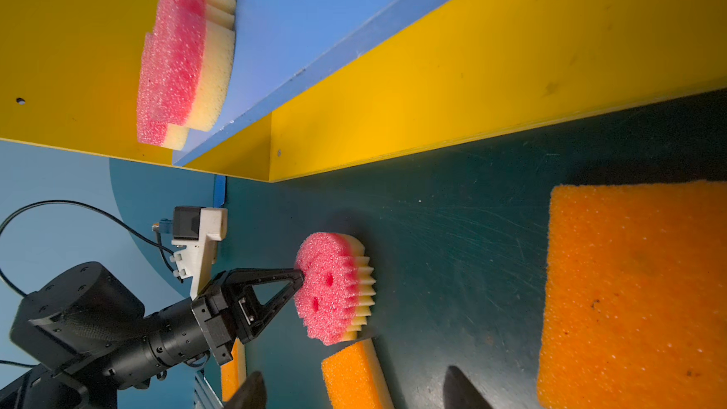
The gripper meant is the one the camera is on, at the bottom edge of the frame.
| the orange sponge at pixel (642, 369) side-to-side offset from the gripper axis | 13.6 cm right |
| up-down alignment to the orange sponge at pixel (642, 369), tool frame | 2.8 cm down |
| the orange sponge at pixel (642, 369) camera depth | 13.0 cm |
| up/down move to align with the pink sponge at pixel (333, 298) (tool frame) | 9.6 cm down |
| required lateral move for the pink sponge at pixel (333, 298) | left |
